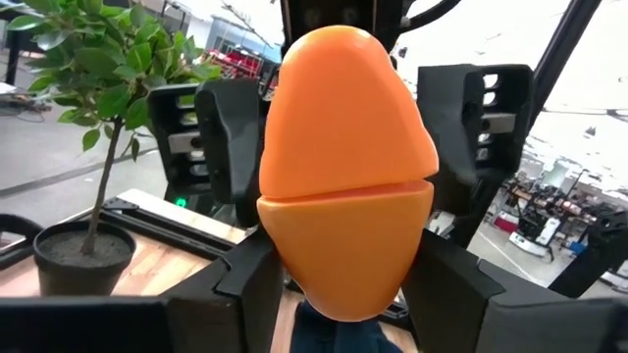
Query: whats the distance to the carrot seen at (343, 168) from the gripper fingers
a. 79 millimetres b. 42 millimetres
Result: b. 42 millimetres
